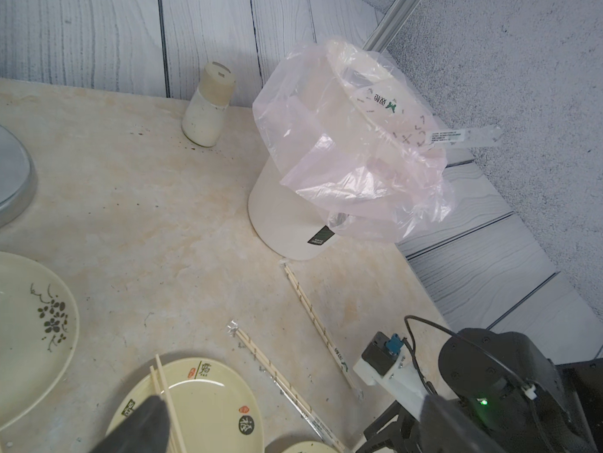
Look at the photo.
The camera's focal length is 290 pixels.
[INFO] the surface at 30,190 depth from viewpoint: 29.5 centimeters.
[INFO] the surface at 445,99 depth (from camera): 65.2 centimeters.
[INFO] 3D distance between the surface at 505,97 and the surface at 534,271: 31.5 centimeters.
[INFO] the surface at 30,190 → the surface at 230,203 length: 24.0 centimeters.
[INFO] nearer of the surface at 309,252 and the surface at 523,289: The surface at 309,252.
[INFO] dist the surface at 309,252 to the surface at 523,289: 45.9 centimeters.
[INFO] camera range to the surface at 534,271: 58.4 centimeters.
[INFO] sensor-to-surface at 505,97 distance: 58.3 centimeters.
